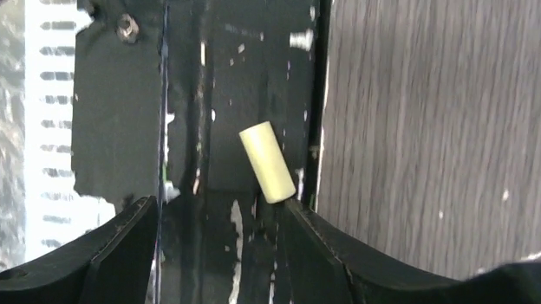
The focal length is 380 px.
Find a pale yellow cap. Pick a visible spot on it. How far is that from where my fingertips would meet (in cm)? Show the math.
Where the fingertips would meet: pixel (217, 207), depth ≈ 14.9 cm
Pale yellow cap: pixel (266, 163), depth ≈ 14.8 cm
Ahead = object depth - fingertip depth = 14.8 - 14.9 = -0.1 cm
Right of the fingertips ≈ 1.9 cm
Down from the fingertips ≈ -1.8 cm
Total distance = √(ahead² + right² + down²) = √((-0.1)² + 1.9² + (-1.8)²) = 2.6 cm
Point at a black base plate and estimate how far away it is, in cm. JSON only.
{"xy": [122, 123], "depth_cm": 16.0}
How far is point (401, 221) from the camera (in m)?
0.14
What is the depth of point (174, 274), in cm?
16.4
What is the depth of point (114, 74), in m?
0.16
